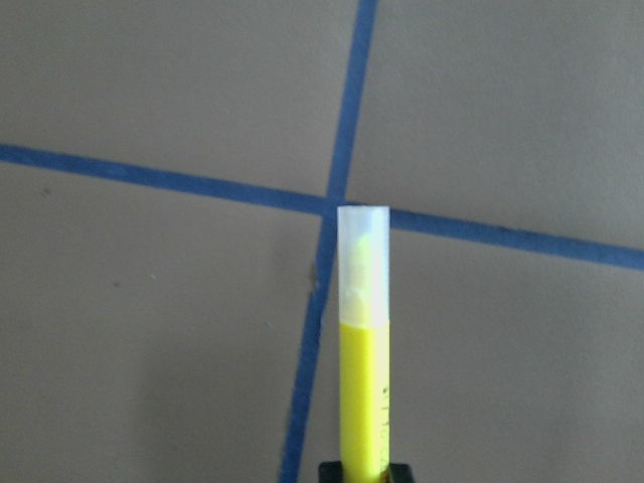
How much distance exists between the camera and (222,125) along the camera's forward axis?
0.838 feet

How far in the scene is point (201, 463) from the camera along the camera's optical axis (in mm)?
247

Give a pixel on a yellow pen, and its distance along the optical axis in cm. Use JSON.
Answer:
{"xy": [363, 382], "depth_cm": 14.8}

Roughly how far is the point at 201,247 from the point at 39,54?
0.482 feet

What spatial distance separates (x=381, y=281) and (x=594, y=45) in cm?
18.3

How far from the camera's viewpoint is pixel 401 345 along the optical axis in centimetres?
24.2

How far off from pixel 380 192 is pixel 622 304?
0.442 ft

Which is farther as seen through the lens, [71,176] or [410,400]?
[71,176]

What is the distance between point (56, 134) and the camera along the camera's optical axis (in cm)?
26.3

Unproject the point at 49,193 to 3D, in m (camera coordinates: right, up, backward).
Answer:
(-0.154, 0.026, -0.261)

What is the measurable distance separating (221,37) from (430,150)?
0.131 m

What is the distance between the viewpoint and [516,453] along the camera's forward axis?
235 millimetres

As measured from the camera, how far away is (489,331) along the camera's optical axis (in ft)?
0.786

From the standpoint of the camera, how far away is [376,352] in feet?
0.498

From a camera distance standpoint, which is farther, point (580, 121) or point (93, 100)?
point (93, 100)

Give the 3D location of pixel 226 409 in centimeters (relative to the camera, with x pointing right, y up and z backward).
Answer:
(-5.1, -9.0, -24.7)

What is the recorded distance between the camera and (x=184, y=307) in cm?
25.2
